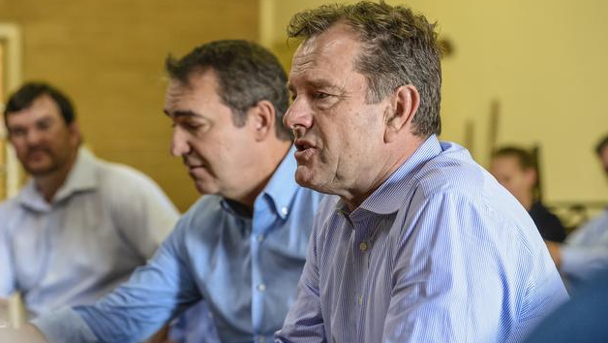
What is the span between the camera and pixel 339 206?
2861 millimetres

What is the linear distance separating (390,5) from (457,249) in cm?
70

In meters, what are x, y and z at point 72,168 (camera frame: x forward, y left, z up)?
(6.36, 0.79, 0.01)

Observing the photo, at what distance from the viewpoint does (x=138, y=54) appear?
15.4 m

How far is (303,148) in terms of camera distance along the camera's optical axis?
110 inches

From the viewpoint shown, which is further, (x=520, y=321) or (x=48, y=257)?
(x=48, y=257)

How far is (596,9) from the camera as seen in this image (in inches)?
357

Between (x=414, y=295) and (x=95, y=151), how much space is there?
1308 centimetres

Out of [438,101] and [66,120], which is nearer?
[438,101]

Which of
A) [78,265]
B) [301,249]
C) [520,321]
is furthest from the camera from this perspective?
[78,265]

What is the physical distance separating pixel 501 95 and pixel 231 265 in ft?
21.0

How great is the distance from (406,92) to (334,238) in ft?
1.14

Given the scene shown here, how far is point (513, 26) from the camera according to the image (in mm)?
10134

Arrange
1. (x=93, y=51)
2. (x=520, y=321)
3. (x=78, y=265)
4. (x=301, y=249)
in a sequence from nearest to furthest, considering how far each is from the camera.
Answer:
(x=520, y=321), (x=301, y=249), (x=78, y=265), (x=93, y=51)

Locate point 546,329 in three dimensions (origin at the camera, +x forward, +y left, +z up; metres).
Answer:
(1.16, -0.15, -0.10)

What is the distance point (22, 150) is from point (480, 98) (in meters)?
4.85

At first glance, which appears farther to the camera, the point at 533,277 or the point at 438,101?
the point at 438,101

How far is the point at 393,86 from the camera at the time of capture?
2658mm

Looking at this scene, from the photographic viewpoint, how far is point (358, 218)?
2684 mm

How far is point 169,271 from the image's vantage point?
437 centimetres

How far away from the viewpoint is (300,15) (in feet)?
9.46

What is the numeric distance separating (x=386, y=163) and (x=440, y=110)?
221 mm

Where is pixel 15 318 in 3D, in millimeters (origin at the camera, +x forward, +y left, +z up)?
(10858, 1680, -855)
